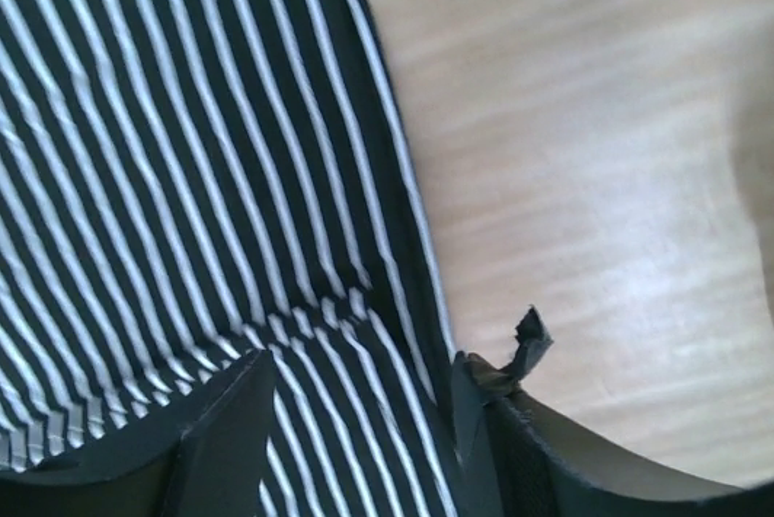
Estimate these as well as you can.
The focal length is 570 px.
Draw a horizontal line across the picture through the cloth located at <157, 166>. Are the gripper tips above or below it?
below
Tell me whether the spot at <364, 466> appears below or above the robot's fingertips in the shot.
below
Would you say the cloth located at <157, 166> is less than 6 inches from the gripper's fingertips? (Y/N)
Y
